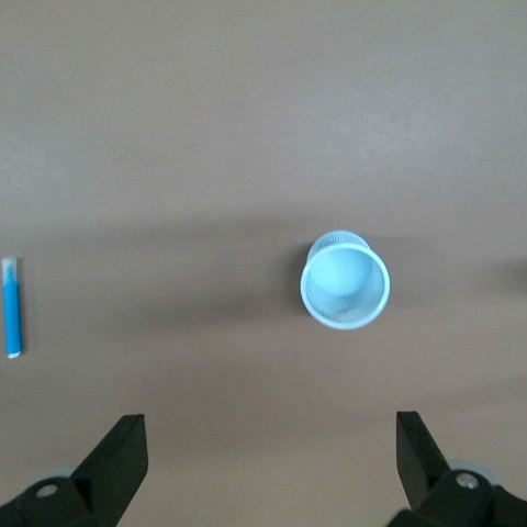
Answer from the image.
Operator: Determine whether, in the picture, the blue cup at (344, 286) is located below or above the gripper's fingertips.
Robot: above
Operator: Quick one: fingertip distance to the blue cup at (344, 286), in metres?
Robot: around 0.357m
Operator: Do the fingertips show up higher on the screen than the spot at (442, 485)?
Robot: yes
